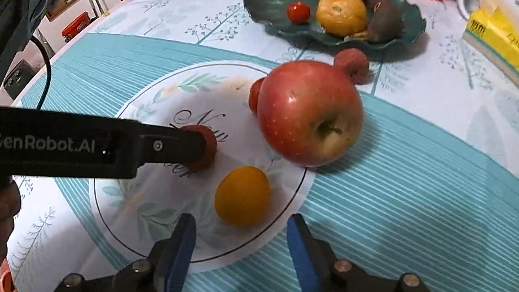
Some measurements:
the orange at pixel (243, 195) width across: 0.031 meters
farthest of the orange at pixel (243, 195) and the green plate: The green plate
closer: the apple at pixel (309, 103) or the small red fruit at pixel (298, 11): The apple
